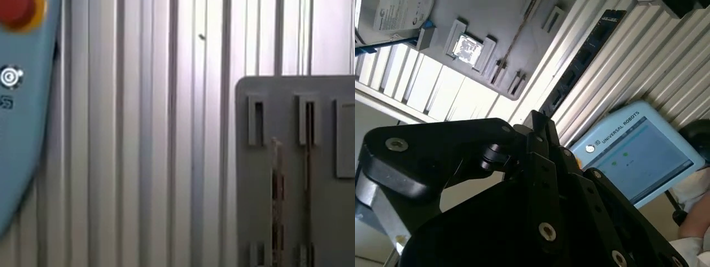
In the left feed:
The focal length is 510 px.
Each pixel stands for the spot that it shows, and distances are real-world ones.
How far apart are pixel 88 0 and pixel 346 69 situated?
0.660 feet

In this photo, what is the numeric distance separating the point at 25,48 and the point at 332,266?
10.75 inches

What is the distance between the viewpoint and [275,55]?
381 millimetres

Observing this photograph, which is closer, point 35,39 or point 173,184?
point 35,39

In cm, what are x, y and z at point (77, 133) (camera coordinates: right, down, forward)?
(-7.5, 0.0, 40.2)

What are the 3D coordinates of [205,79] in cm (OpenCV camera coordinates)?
(2.2, -4.1, 38.9)

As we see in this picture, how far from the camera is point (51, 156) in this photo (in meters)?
0.406

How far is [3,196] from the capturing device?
14.88 inches

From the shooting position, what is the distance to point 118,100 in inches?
15.79

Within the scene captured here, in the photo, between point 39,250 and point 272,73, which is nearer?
point 272,73

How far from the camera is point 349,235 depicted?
1.227ft

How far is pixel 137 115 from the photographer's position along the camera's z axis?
0.396 metres

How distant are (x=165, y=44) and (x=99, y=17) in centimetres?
5.4

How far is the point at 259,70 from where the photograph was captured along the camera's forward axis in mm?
383

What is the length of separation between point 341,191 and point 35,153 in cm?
22.4

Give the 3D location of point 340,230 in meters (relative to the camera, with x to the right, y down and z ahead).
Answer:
(0.123, 0.073, 0.375)

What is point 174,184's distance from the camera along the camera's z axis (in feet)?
1.299

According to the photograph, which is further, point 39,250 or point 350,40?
point 39,250

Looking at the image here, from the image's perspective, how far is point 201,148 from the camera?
0.392 meters

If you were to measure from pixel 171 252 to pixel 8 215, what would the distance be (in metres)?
0.122
